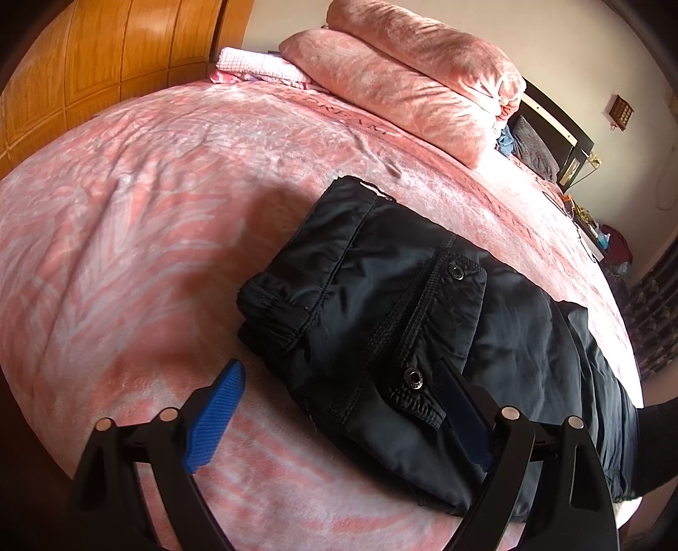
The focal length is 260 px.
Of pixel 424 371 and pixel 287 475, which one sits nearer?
pixel 287 475

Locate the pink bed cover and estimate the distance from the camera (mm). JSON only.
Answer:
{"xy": [127, 237], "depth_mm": 146}

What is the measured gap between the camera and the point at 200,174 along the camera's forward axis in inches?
8.19

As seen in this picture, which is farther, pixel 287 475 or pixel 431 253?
pixel 431 253

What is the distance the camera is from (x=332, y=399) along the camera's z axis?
10.5cm

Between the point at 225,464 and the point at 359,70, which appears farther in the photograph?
the point at 359,70

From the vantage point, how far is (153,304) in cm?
13.0

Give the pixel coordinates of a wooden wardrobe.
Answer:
(106, 64)

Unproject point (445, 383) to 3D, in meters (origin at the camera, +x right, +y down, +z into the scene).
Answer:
(0.044, 0.040, 0.097)

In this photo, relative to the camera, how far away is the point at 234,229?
18.4 centimetres

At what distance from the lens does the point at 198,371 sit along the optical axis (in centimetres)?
12.0

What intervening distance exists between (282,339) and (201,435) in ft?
0.181

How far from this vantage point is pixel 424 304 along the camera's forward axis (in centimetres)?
14.8

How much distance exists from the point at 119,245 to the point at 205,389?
14.4cm

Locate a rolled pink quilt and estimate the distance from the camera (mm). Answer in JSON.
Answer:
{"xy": [415, 81], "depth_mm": 456}

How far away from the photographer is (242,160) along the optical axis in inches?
9.51

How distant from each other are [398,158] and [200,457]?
436 mm

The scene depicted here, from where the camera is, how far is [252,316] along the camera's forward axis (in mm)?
118

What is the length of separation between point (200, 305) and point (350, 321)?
0.091 metres

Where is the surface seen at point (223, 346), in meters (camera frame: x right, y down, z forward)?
(-0.064, 0.032, 0.134)
